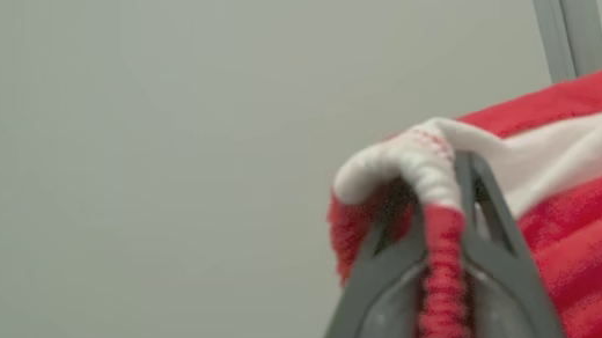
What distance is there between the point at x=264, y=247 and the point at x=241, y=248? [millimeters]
about 17 millimeters
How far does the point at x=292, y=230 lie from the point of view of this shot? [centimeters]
about 47.9 centimeters
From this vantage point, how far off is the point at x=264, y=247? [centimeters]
about 48.0 centimeters
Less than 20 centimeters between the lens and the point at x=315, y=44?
no
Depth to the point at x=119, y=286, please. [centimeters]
about 47.7 centimeters
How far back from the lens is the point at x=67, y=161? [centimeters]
about 45.9 centimeters
